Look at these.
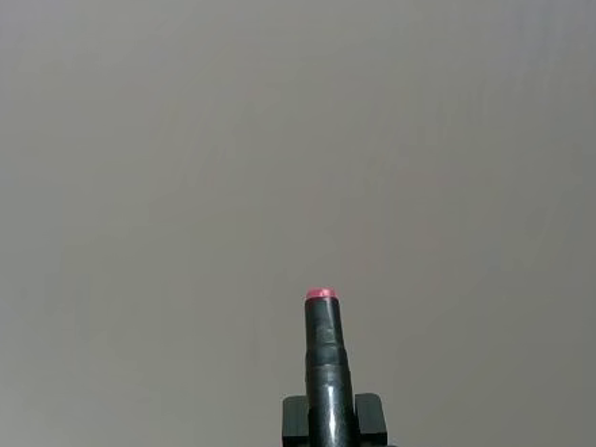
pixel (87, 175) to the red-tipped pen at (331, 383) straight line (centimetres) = 28
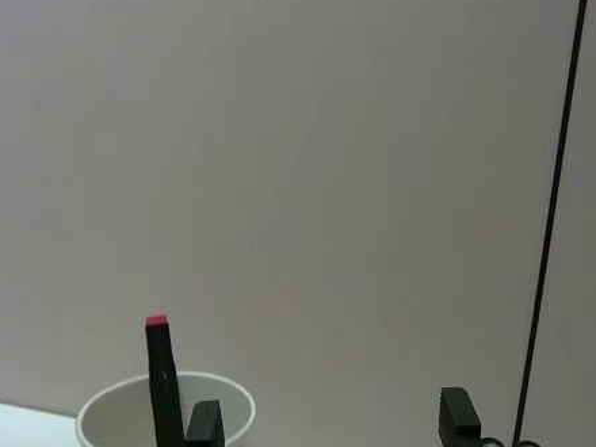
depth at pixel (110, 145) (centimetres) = 41
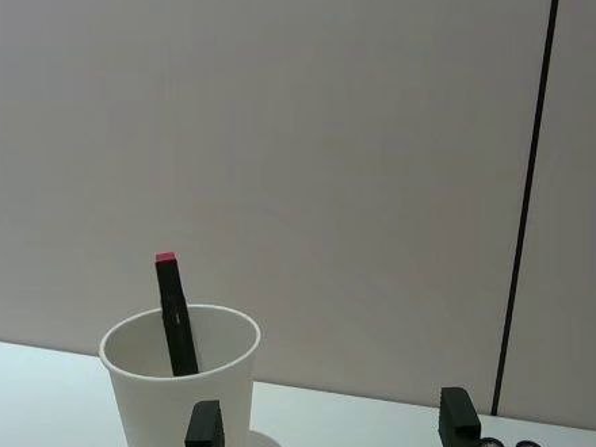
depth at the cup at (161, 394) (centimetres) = 27
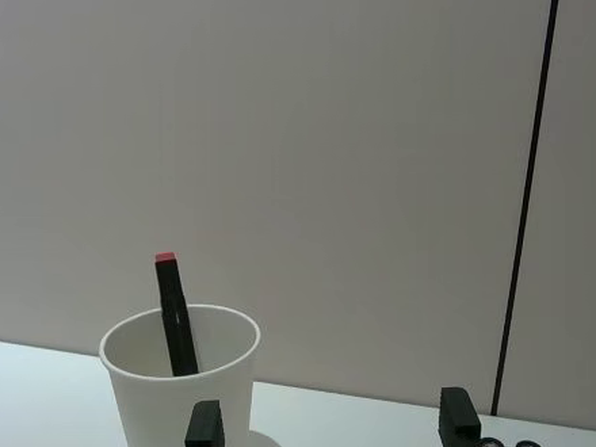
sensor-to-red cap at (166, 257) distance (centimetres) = 34
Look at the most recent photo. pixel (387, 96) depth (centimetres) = 37
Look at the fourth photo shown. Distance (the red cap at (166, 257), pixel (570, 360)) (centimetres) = 31
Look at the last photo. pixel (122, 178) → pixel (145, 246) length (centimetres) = 6
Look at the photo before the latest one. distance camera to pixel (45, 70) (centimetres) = 43
